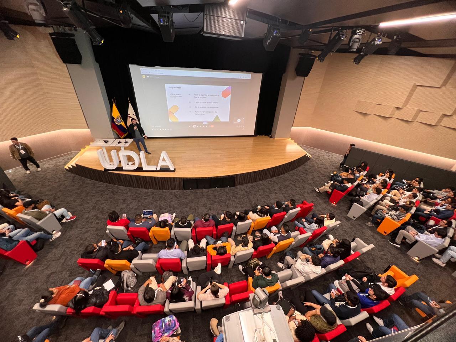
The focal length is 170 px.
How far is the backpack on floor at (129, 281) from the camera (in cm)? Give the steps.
Edge pixels: (128, 270), (128, 291)
True size ≈ 39.2 cm
Apparent size = 291 - 270 = 21 px
Depth = focal length × true size / apparent size = 170 × 39.2 / 21 = 317.3 cm
